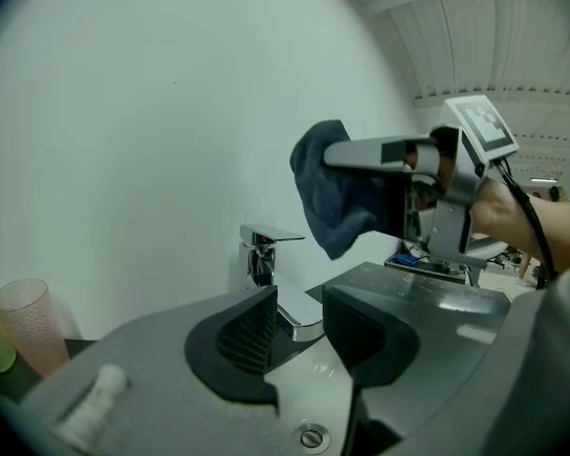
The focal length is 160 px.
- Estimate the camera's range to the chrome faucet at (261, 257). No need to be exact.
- Around 0.20 m
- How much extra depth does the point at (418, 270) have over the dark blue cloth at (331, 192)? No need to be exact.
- Around 0.56 m
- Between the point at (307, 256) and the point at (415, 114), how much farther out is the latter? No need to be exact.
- Around 1.15 m
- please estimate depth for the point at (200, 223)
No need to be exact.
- Around 0.22 m
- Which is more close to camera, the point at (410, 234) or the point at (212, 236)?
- The point at (410, 234)
